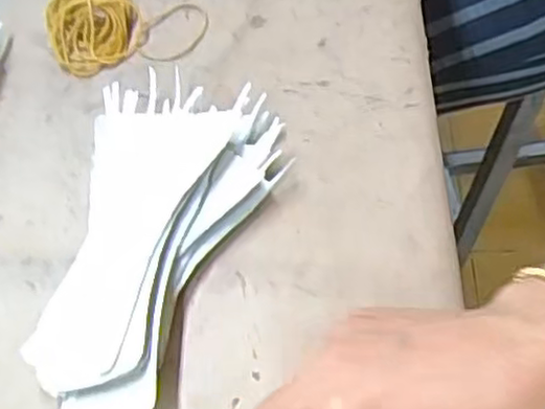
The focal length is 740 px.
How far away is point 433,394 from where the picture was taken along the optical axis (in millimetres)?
256

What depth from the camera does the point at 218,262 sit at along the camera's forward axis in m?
0.387

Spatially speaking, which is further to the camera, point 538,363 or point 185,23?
point 185,23

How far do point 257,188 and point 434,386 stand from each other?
0.170 metres

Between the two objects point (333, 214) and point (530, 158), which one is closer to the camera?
point (333, 214)

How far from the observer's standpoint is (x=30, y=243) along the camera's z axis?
0.392 m

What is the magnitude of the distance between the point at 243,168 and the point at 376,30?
14.3cm

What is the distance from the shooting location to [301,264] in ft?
1.264

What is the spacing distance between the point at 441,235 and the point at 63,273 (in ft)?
0.651

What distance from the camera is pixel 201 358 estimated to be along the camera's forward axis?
14.07 inches

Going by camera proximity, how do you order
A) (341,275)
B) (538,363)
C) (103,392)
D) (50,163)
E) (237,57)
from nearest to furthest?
(538,363) → (103,392) → (341,275) → (50,163) → (237,57)

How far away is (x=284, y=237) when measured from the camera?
15.53 inches

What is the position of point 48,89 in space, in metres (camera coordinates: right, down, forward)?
(-0.138, -0.071, 0.456)

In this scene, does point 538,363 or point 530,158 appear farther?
point 530,158

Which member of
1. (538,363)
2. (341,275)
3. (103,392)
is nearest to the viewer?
(538,363)

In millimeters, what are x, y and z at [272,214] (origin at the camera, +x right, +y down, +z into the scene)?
(0, 6, 404)

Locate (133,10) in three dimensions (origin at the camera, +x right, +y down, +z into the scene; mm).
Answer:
(-88, -122, 469)

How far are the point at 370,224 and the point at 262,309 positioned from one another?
7.5cm

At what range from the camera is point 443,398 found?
0.839 feet

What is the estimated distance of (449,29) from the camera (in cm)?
71.9

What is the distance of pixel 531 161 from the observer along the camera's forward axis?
1241 millimetres

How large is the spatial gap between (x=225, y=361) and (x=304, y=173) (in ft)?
0.390

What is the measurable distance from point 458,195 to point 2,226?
95.8 cm
